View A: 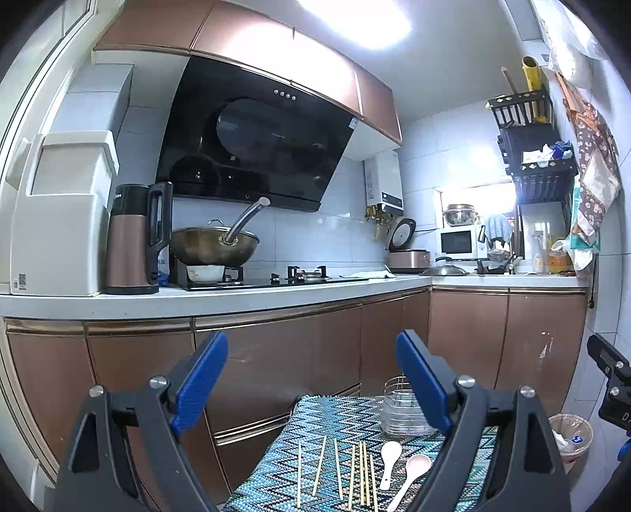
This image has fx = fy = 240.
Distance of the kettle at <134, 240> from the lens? Looks like 43.8 centimetres.
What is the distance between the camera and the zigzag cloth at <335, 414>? 56.4 centimetres from the camera.
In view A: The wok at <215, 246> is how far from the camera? The depth is 67.9 centimetres.
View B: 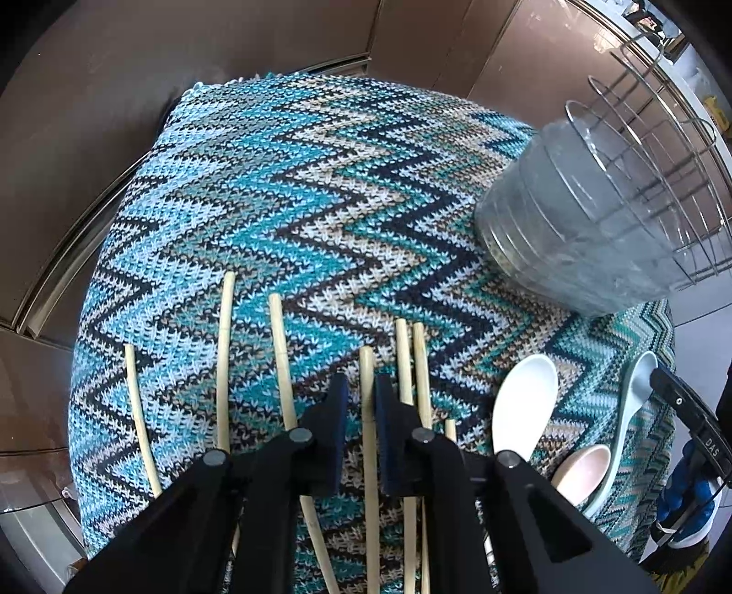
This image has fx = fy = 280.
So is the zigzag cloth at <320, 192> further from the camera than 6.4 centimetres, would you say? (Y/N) Y.
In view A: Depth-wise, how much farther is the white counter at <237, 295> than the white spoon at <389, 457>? 18.3 centimetres.
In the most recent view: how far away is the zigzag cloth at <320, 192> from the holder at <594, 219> Estimated: 13.8 centimetres.
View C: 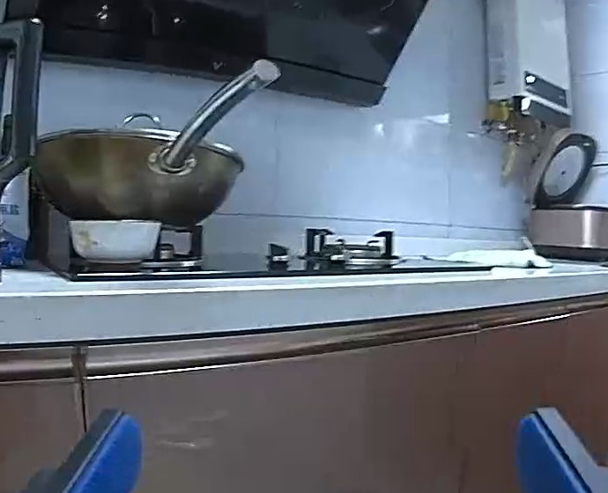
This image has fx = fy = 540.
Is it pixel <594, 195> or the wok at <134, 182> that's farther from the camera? Pixel <594, 195> is more distant.
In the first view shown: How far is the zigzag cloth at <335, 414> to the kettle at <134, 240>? They're about 66.5 centimetres apart.
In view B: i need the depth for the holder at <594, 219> Its depth is about 8.0 centimetres.
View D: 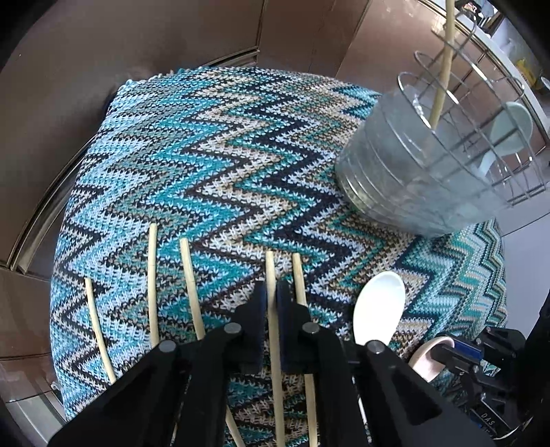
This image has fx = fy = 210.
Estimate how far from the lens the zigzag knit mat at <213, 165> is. That's 14.7 centimetres.
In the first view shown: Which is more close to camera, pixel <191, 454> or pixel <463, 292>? Pixel <191, 454> is closer.
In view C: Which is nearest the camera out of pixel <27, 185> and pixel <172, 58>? I'd say pixel <27, 185>.
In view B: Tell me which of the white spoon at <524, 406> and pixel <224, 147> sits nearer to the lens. The white spoon at <524, 406> is closer.
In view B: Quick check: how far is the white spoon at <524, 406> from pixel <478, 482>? Around 7.2 centimetres.
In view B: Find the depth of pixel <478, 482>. That's 6.5 centimetres.
